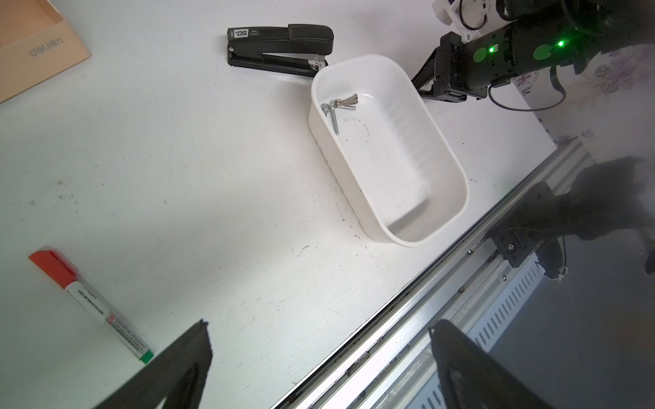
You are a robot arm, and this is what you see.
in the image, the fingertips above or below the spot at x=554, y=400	above
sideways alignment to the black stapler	61 millimeters left
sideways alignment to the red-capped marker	222 millimeters left
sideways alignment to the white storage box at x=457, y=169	191 millimeters right
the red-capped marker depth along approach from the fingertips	91 millimeters
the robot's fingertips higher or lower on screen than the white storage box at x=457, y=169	lower
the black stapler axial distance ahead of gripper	316 millimeters
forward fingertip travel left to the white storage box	248 millimeters
